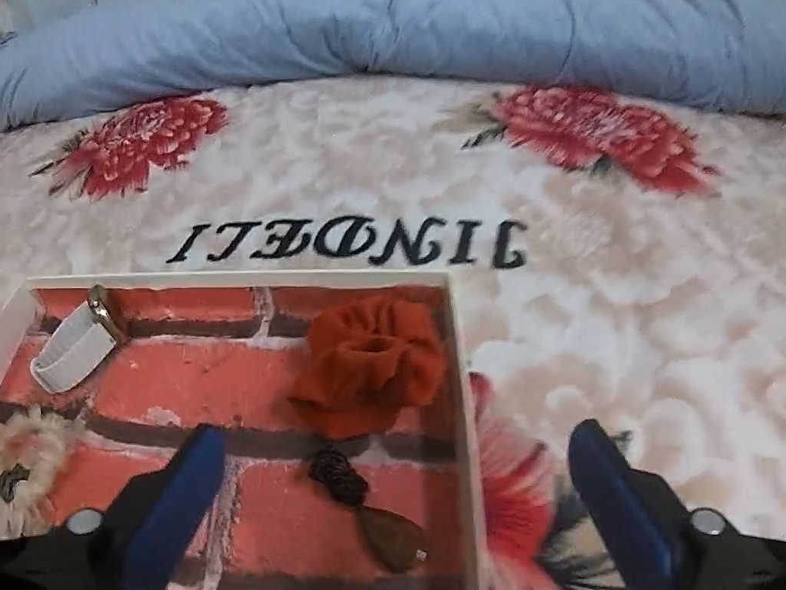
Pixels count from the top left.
- est. distance the cream scrunchie @ x=22, y=470 to the floral bedspread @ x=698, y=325: 430 mm
- the brown drop or the floral bedspread nearer camera: the brown drop
- object width the orange scrunchie @ x=370, y=371: 81 mm
- lens-to-rolled blue quilt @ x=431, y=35 distance: 550 mm
- Euclidean the brown drop @ x=384, y=524–the orange scrunchie @ x=370, y=371: 75 mm
